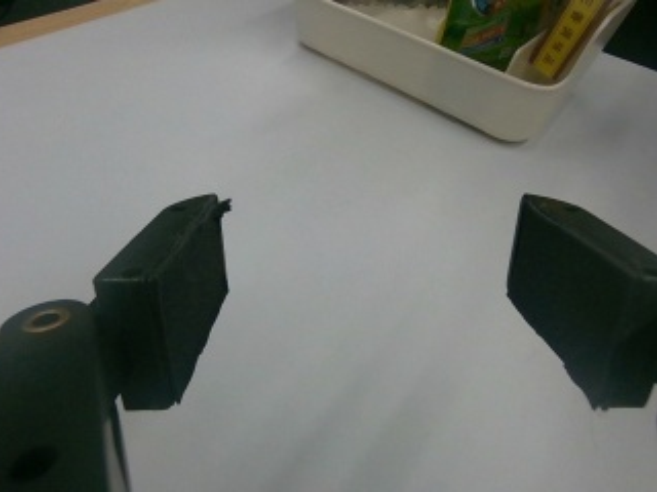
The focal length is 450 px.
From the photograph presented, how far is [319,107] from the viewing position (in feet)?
1.067

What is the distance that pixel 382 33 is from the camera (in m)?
0.316

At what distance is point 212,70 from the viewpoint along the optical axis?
13.56 inches

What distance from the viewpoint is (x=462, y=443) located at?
0.176m

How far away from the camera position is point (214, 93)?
1.063 ft

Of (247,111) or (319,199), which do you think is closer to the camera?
(319,199)

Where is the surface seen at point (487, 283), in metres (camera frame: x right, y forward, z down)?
(0.084, 0.232, 0.020)

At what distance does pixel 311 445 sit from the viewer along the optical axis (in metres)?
0.171

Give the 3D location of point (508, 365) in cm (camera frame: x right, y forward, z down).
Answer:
(8.2, 20.2, 5.5)

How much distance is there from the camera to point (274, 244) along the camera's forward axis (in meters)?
0.236

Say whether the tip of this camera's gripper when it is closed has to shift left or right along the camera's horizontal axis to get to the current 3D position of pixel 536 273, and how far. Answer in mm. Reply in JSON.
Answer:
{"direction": "right", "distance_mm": 38}

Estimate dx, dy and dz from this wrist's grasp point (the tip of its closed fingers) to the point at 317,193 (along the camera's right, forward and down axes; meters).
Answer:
(-0.014, 0.157, -0.026)

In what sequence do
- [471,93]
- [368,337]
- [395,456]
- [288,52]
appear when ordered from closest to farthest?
[395,456] → [368,337] → [471,93] → [288,52]

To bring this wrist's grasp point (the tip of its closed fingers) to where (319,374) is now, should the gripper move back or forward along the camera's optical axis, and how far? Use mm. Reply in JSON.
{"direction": "forward", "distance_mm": 83}

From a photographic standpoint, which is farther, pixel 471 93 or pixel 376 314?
pixel 471 93

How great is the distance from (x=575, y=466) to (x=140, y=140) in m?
0.287

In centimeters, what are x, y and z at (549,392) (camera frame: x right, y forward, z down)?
(9.8, 19.4, 6.5)

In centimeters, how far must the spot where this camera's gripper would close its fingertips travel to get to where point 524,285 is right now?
4.1

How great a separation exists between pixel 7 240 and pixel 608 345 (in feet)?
0.831

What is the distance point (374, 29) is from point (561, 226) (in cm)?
27.4

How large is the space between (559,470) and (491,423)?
30 mm

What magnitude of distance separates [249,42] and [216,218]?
0.329m

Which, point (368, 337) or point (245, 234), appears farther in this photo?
point (245, 234)

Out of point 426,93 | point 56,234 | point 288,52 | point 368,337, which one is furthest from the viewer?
point 288,52

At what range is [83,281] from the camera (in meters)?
0.210

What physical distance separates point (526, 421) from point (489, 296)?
0.064 meters

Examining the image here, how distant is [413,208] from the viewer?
264 millimetres
